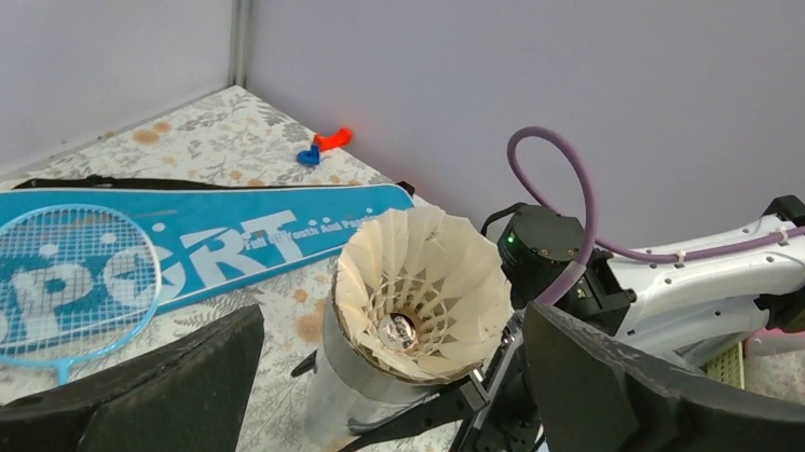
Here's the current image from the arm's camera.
(1) Would a ruler show the white feather shuttlecock at column 424, row 288 as wider than 20 cm? Return a boolean.
Solution: False
